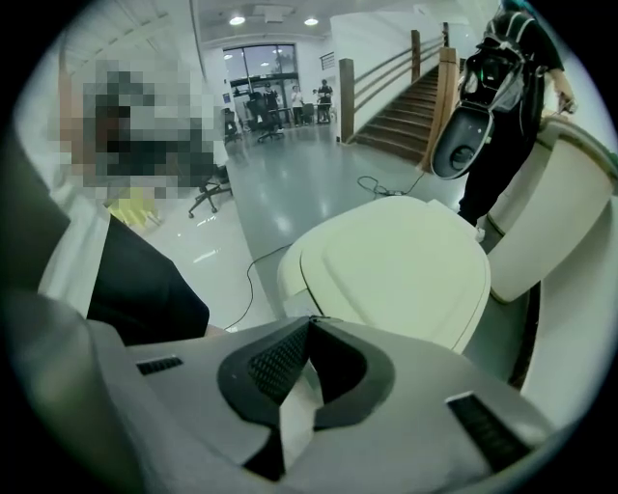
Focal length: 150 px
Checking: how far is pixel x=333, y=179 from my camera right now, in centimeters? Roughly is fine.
Approximately 124 centimeters.
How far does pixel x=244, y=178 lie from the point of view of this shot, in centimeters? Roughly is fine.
Approximately 153 centimeters.
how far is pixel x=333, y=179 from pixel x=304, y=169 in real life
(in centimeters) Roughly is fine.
Approximately 43 centimeters.
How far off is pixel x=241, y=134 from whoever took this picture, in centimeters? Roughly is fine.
Approximately 394 centimeters.
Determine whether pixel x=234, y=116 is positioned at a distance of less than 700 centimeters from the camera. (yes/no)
Yes.
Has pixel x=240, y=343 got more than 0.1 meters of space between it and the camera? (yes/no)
No.
